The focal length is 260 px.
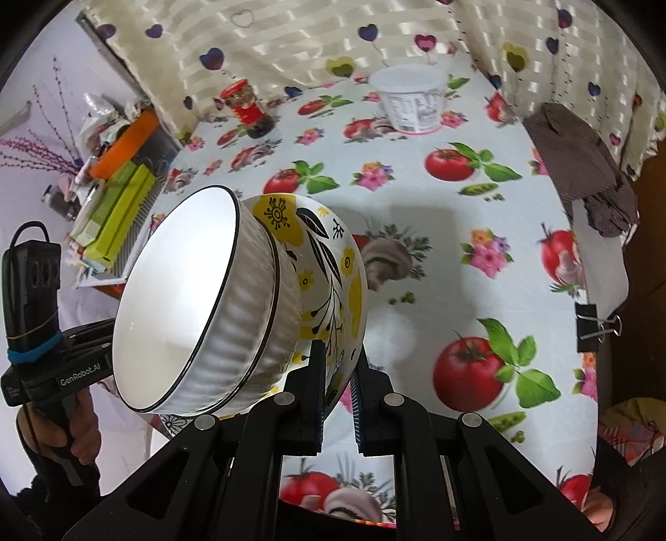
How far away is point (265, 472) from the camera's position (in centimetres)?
4.7

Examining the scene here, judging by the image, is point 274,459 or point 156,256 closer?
point 274,459

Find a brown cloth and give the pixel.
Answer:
[583,166]

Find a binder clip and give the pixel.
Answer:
(590, 328)

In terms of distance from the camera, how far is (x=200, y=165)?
21.02 inches

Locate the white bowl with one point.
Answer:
(195, 299)

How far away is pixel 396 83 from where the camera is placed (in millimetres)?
262

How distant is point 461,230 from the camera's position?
24.5cm

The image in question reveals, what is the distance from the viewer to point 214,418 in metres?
0.07

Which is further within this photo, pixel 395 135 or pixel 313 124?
pixel 313 124

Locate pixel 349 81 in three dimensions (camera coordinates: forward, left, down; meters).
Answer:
(0.477, -0.040, -0.485)

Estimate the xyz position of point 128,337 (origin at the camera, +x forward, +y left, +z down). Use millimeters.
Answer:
(119, 126, 34)

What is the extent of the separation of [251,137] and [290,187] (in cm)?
24.9

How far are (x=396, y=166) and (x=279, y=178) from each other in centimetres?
18.6

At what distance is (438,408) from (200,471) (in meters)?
0.20

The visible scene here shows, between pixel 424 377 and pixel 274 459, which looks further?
pixel 424 377

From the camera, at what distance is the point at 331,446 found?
202 mm

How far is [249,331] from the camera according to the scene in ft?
0.30

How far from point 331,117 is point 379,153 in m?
0.17

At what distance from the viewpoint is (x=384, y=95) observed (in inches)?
10.99
